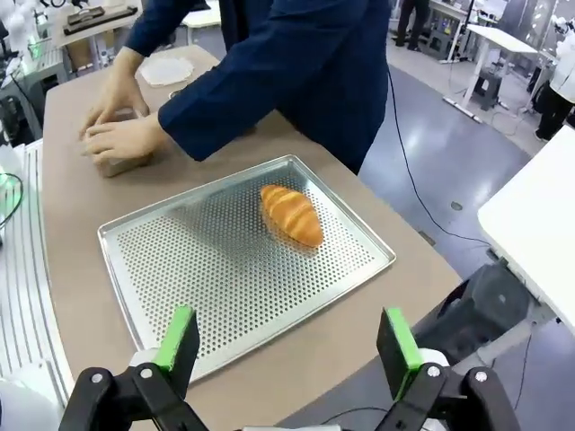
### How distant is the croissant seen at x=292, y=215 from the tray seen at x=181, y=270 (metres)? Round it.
Somewhere around 0.19m.

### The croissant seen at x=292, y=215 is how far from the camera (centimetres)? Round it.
51cm, roughly.

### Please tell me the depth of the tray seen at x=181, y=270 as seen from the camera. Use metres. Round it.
Roughly 0.47m from the viewpoint.

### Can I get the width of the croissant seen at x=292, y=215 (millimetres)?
I'd put it at 65mm.

